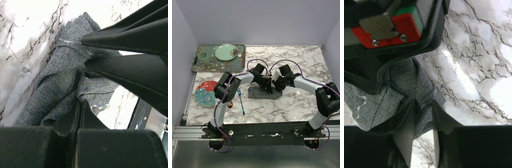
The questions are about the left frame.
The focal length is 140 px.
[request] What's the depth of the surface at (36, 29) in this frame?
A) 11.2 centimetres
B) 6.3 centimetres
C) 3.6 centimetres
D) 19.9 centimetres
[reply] A
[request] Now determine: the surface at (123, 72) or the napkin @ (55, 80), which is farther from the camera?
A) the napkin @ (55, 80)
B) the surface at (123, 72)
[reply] A
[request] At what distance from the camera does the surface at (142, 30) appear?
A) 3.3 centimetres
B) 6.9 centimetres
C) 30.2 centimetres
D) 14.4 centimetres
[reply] B
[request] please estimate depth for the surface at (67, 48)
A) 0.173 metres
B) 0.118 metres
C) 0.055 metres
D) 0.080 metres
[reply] B
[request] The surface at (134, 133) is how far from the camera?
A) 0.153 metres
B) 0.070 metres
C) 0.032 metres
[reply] C
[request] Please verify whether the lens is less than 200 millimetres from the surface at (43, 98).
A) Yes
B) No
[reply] A
